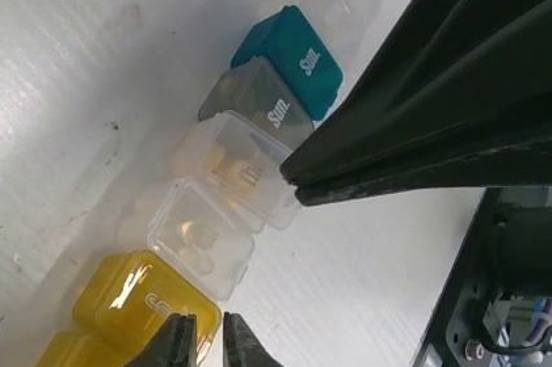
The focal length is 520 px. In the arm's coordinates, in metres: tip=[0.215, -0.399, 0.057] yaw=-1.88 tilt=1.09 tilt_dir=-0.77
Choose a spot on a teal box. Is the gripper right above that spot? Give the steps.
Teal box: at (283, 37)
Spot straight below the gripper: (137, 317)
Gap right in the picture ≈ 0.044 m
Gap up in the picture ≈ 0.103 m
Picture right, in the arm's axes = (cos(yaw), sin(yaw)) = (cos(-1.88), sin(-1.88)) = (-0.304, -0.953)
Picture up, in the arm's axes = (-sin(yaw), cos(yaw)) = (0.953, -0.304)
Move = gap right · picture right + gap up · picture up = 0.044 · (-0.304, -0.953) + 0.103 · (0.953, -0.304) = (0.085, -0.073) m
Target = tip + move = (0.215, -0.399) + (0.085, -0.073) = (0.300, -0.472) m
Length of the move = √(0.085² + (-0.073)²) = 0.112 m
Lined up (within 0.02 m)? 0.112 ≥ 0.02, so no
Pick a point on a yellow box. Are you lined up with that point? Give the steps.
Yellow box: at (133, 292)
Spot straight below the gripper: (137, 317)
Gap right in the picture ≈ -0.017 m
Gap up in the picture ≈ 0.009 m
Picture right, in the arm's axes = (cos(yaw), sin(yaw)) = (cos(-1.88), sin(-1.88)) = (-0.304, -0.953)
Picture up, in the arm's axes = (-sin(yaw), cos(yaw)) = (0.953, -0.304)
Move = gap right · picture right + gap up · picture up = -0.017 · (-0.304, -0.953) + 0.009 · (0.953, -0.304) = (0.014, 0.013) m
Target = tip + move = (0.215, -0.399) + (0.014, 0.013) = (0.229, -0.386) m
Length of the move = √(0.014² + 0.013²) = 0.019 m
Lined up (within 0.02 m)? 0.019 < 0.02, so yes
